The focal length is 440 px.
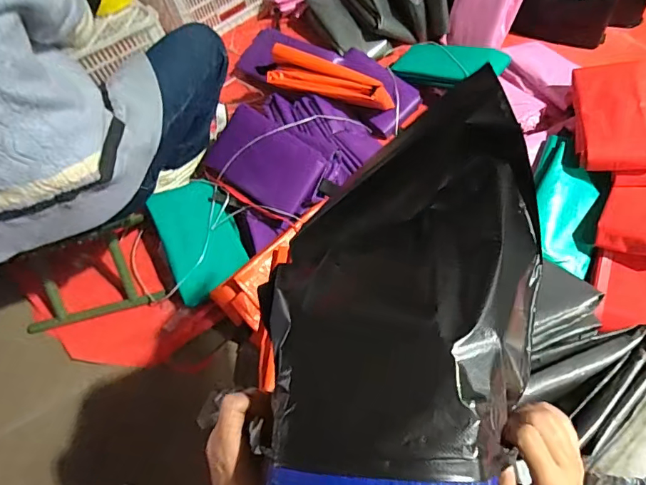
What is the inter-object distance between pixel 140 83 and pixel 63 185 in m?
0.266

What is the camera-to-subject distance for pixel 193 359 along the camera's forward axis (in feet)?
3.304

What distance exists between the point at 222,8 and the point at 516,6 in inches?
37.81

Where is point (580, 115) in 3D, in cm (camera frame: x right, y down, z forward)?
(62.1, -30.7, 97.1)

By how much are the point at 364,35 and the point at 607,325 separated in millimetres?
1108

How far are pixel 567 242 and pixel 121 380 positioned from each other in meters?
0.992

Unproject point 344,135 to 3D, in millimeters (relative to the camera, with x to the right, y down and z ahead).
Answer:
(59, -270, 1092)

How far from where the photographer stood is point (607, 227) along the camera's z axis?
89.0 centimetres

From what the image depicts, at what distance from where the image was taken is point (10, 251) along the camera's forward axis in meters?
0.792

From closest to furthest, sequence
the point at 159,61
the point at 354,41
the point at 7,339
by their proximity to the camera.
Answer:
the point at 159,61, the point at 7,339, the point at 354,41

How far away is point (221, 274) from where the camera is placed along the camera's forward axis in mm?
1041

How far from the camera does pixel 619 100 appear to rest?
0.928 metres

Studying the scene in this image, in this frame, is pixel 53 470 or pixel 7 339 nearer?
pixel 53 470

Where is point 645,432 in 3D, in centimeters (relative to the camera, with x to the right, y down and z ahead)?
(60.5, 35.3, 78.2)

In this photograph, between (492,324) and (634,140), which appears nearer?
(492,324)

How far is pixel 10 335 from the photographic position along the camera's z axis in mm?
1124

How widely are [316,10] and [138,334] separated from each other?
3.653 feet

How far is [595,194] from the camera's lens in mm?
952

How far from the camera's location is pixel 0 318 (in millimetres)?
1160

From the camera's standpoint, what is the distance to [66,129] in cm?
69.6

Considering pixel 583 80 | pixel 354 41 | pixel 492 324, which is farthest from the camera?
pixel 354 41

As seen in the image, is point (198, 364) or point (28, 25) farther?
point (198, 364)

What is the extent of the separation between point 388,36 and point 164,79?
789 mm
